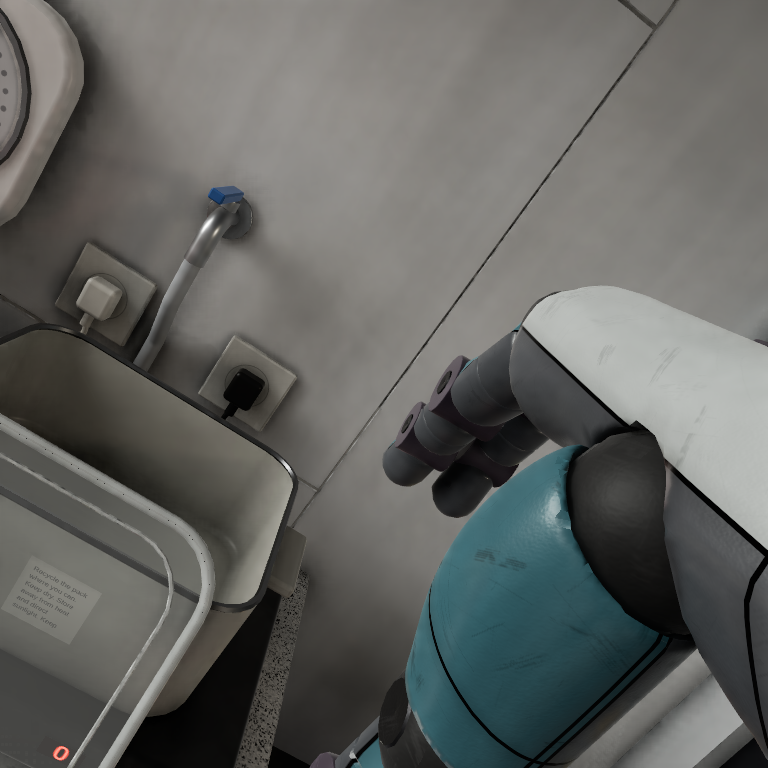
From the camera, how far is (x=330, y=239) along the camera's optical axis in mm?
683

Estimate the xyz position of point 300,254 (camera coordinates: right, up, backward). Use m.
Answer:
(-0.089, 0.139, -0.689)

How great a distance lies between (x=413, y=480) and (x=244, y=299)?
50.5 cm

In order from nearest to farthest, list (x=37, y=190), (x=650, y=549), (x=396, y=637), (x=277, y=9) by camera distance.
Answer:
1. (x=650, y=549)
2. (x=277, y=9)
3. (x=37, y=190)
4. (x=396, y=637)

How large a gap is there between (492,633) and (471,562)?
11 millimetres

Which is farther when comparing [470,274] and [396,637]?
[396,637]

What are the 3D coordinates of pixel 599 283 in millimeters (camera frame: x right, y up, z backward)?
(231, 108, -690)

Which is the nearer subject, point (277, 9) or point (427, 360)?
point (277, 9)

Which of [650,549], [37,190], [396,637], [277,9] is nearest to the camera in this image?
[650,549]

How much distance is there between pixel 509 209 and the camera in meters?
0.668

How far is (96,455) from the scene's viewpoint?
2.130ft

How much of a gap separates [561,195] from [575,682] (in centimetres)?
63.6

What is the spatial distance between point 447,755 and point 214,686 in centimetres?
47.4

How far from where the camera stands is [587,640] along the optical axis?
91 mm

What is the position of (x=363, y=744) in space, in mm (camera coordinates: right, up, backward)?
(-4, -73, -130)

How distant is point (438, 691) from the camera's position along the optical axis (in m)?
0.107

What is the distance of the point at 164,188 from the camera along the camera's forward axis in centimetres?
67.1

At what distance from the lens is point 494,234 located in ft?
2.220

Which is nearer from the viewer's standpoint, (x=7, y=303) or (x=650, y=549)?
(x=650, y=549)

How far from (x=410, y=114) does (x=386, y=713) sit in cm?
61.7

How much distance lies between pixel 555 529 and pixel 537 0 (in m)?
0.652

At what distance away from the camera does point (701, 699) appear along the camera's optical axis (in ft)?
2.758

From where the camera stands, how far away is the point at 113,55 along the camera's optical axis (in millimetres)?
632
